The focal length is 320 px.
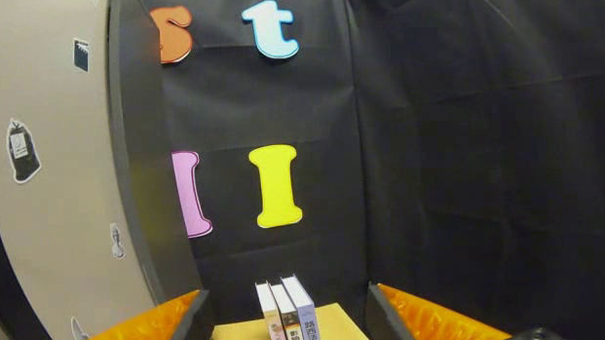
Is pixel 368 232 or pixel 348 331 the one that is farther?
pixel 368 232

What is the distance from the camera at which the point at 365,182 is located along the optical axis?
1.00 metres

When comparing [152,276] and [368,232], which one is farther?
[368,232]

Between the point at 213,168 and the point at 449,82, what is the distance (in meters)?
0.68

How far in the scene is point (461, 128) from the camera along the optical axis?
25.01 inches

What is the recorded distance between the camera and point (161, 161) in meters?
0.52

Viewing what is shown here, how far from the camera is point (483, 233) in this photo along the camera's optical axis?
0.60 meters

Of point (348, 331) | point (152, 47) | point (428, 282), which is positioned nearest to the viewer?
point (152, 47)

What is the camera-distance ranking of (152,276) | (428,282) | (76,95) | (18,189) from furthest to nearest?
(428,282)
(152,276)
(76,95)
(18,189)

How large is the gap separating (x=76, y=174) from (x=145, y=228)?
6.08 inches

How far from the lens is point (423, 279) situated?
80.0 cm

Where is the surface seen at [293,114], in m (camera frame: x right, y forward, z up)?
(-0.026, 0.942, 0.194)

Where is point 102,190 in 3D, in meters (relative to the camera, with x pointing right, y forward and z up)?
(-0.212, 0.283, -0.028)

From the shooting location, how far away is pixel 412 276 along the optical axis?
0.85 m

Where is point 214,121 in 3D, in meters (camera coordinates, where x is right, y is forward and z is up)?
(-0.255, 0.869, 0.160)

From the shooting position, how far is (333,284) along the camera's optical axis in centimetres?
100.1

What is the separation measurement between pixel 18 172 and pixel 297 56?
3.025 ft

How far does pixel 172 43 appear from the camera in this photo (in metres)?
0.81

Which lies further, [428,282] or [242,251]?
[242,251]

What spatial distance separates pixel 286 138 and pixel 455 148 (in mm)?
493

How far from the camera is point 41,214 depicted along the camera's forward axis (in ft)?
0.53

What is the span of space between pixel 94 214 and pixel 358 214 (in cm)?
86.2

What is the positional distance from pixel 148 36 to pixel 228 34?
1.405ft
